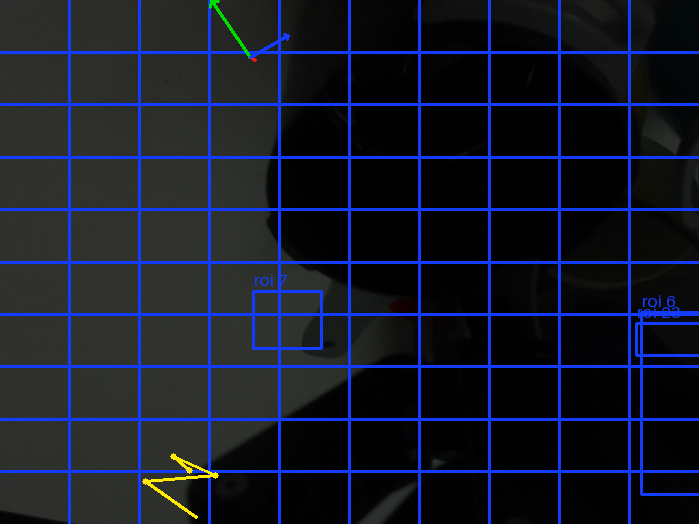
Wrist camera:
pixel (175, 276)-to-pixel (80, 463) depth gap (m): 0.156
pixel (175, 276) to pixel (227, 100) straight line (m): 0.122
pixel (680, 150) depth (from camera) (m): 0.170
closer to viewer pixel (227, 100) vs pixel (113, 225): pixel (227, 100)
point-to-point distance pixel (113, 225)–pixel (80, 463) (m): 0.289
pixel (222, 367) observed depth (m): 0.387
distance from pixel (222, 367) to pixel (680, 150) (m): 0.315
